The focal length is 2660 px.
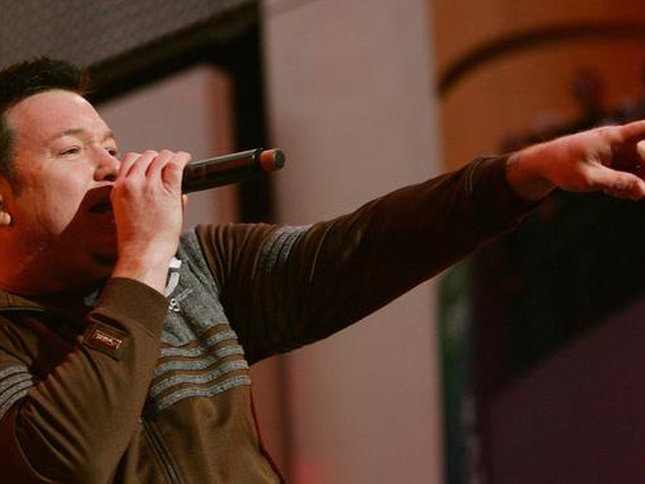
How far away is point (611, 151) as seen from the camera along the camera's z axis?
105 inches

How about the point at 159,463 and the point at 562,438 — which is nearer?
the point at 159,463

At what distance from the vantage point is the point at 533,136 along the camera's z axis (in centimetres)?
626

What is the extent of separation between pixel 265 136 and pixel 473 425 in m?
1.71

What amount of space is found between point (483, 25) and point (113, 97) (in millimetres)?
1572

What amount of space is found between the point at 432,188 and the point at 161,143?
13.9 ft

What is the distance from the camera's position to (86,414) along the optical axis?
265 cm

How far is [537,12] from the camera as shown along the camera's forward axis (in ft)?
25.7

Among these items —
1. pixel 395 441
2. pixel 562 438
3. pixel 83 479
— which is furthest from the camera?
pixel 395 441

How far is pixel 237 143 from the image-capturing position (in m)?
7.31

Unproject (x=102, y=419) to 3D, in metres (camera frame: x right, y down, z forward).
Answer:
(-0.22, 0.18, 2.64)

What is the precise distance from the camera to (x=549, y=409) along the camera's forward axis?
219 inches

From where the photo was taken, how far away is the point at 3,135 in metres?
3.33

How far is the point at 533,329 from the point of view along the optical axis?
19.1 feet

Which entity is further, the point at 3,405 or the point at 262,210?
the point at 262,210

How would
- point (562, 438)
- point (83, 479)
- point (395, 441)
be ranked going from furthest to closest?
point (395, 441) > point (562, 438) > point (83, 479)

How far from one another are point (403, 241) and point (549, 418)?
2.62 meters

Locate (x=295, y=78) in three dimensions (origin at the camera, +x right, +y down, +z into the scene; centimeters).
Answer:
(-8, -50, 817)

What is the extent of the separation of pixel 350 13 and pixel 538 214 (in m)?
2.46

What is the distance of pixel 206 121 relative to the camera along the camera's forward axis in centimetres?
725

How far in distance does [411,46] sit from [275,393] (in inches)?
49.3

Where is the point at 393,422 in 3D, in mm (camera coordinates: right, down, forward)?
(197, 502, 7409)

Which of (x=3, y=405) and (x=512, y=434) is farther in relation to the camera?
(x=512, y=434)
